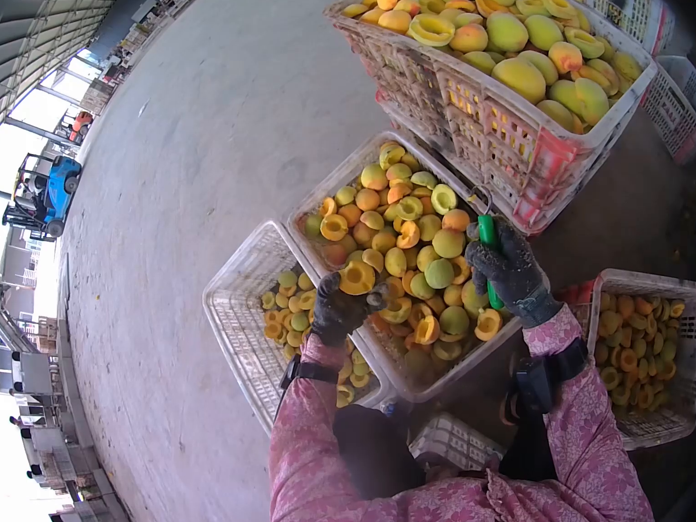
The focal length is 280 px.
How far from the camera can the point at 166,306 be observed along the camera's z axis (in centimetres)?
131.7

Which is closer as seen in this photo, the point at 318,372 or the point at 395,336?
the point at 318,372

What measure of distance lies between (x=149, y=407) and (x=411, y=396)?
176.0 centimetres

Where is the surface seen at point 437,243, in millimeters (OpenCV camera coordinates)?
(187, -37, 562)

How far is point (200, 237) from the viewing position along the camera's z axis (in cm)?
128.8

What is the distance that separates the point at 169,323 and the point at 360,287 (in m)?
1.36

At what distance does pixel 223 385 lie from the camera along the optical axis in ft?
3.48

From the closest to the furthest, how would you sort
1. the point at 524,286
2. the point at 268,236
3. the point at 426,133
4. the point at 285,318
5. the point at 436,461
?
the point at 524,286, the point at 436,461, the point at 426,133, the point at 268,236, the point at 285,318

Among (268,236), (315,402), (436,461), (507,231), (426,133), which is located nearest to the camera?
(507,231)

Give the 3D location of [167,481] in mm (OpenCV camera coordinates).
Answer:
(-1198, 1500, 1141)

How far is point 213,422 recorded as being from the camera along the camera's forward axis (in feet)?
3.39

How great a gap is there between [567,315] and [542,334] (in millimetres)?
35

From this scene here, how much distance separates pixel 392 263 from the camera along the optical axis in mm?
606

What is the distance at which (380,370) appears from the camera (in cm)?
53.1

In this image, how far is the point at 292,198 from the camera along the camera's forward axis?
109.8cm

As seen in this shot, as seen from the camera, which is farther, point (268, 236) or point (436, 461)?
point (268, 236)

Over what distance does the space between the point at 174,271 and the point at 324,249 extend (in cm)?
111.7

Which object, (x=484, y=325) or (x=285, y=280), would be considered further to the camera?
(x=285, y=280)

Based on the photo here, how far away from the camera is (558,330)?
0.22m

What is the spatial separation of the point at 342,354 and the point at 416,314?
0.768ft

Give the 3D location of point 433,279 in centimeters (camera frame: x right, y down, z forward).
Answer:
(17.5, 3.7, 55.3)

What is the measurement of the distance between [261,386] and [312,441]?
1.406 ft

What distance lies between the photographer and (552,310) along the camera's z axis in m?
0.23
